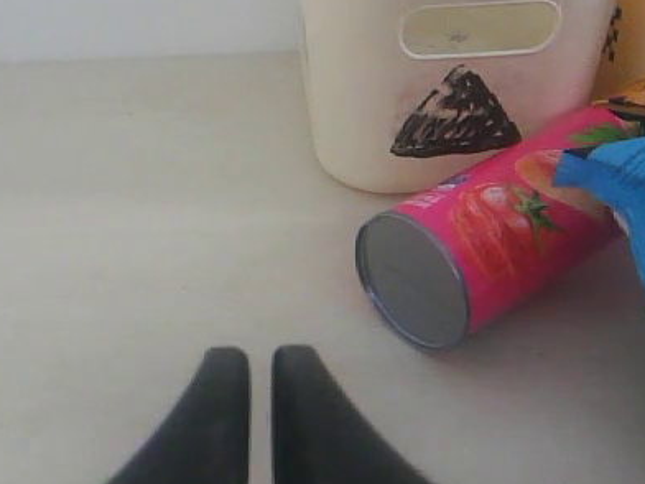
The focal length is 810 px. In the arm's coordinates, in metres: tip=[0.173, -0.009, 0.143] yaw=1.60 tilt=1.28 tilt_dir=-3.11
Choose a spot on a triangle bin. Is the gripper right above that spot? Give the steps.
Triangle bin: pixel (446, 106)
Where the gripper would land: below the image
Offset right in the image: about 0.096 m
Offset up in the image: about 0.315 m
Image right, in the arm's axes = (cos(yaw), sin(yaw)) = (cos(1.60), sin(1.60)) = (-0.029, 1.000)
Image up, in the arm's axes = (-sin(yaw), cos(yaw)) = (-1.000, -0.029)
Move = offset right * image right + offset up * image up = 0.096 * (-0.029, 1.000) + 0.315 * (-1.000, -0.029) = (-0.318, 0.087) m
New position = tip + move = (0.173, -0.009) + (-0.318, 0.087) = (-0.145, 0.078) m
Length of the move = sqrt((-0.318)^2 + 0.087^2) = 0.330 m
Lined up (within 0.02 m)? 0.330 >= 0.02, so no
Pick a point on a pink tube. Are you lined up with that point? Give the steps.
Pink tube: pixel (491, 244)
Where the gripper would land: below the image
Offset right in the image: about 0.094 m
Offset up in the image: about 0.194 m
Image right, in the arm's axes = (cos(yaw), sin(yaw)) = (cos(1.60), sin(1.60)) = (-0.029, 1.000)
Image up, in the arm's axes = (-sin(yaw), cos(yaw)) = (-1.000, -0.029)
Move = offset right * image right + offset up * image up = 0.094 * (-0.029, 1.000) + 0.194 * (-1.000, -0.029) = (-0.197, 0.088) m
New position = tip + move = (0.173, -0.009) + (-0.197, 0.088) = (-0.024, 0.079) m
Length of the move = sqrt((-0.197)^2 + 0.088^2) = 0.216 m
Lined up (within 0.02 m)? 0.216 >= 0.02, so no
